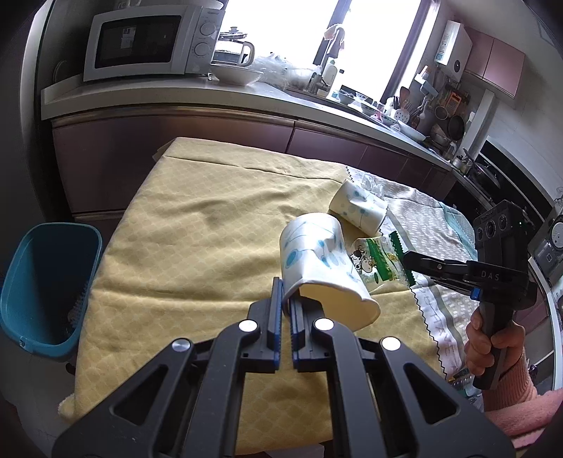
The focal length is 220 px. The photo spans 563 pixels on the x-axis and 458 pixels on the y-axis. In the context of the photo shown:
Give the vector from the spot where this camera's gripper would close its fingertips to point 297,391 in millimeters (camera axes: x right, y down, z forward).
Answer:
(11, 90, 1)

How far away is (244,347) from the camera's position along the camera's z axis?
0.219ft

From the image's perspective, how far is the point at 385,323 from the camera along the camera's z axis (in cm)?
20.2

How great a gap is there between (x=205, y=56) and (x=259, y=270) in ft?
2.23

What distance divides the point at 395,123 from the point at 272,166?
125.5cm

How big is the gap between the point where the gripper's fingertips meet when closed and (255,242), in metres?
0.11

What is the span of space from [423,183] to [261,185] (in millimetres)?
1255

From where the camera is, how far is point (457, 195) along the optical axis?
1.19 metres

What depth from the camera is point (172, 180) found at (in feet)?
0.85

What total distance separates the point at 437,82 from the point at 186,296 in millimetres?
2110

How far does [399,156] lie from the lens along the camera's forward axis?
87.8cm

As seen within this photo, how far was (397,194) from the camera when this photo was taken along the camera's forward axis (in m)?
0.47

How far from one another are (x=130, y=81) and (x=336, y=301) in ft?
2.26

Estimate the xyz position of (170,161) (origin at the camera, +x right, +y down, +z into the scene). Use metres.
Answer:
(-0.173, -0.102, 0.289)

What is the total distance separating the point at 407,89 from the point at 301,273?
65.66 inches

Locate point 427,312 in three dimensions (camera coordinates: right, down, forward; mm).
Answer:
(194, 114, 231)

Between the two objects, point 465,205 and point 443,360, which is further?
point 465,205

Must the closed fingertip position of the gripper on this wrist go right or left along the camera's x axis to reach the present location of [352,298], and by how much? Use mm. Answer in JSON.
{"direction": "right", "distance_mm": 38}

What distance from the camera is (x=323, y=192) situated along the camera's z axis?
35.4cm

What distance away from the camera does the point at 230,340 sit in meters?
0.07

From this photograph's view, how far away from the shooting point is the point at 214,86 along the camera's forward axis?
1.505 ft

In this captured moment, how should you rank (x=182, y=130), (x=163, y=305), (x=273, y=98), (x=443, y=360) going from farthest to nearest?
(x=273, y=98) → (x=182, y=130) → (x=443, y=360) → (x=163, y=305)

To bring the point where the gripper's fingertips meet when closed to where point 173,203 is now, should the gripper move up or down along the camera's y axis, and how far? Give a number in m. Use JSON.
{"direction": "up", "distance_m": 0.064}

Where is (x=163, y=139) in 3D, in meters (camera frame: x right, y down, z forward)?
(-0.303, -0.223, 0.454)

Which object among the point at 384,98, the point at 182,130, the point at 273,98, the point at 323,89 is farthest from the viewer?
the point at 384,98

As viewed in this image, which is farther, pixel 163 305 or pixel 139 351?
pixel 163 305

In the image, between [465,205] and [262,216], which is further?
[465,205]
